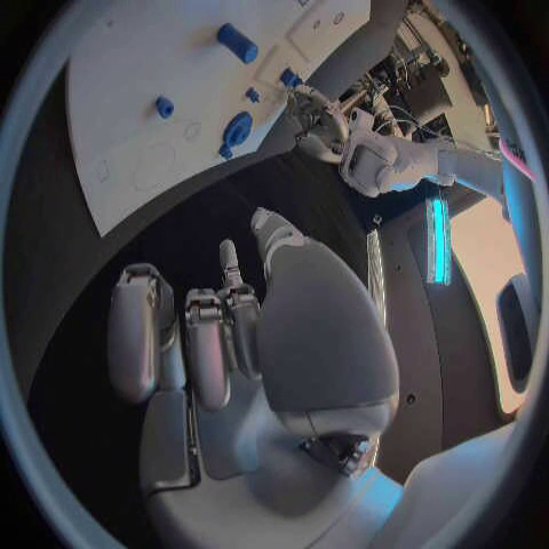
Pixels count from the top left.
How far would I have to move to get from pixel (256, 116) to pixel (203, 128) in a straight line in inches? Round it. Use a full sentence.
Between pixel (256, 116) and pixel (203, 128), the distance is 5in.

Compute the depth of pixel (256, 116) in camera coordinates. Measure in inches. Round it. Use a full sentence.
Pixel (256, 116) sits 9in from the camera.

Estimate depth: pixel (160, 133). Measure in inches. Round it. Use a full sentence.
The image puts pixel (160, 133) at a depth of 5in.

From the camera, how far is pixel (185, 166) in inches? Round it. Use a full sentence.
From the viewpoint of this photo, pixel (185, 166) is 8in away.

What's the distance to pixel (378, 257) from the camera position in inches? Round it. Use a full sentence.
Along the camera's viewing axis, pixel (378, 257) is 77in out.

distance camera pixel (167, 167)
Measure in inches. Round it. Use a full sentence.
The distance from the camera to pixel (167, 167) is 7in.

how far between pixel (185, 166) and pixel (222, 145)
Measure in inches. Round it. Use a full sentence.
Measured point to point, pixel (185, 166) and pixel (222, 145) are 3in apart.

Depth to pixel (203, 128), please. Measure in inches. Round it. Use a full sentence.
Pixel (203, 128) lies at roughly 7in from the camera.

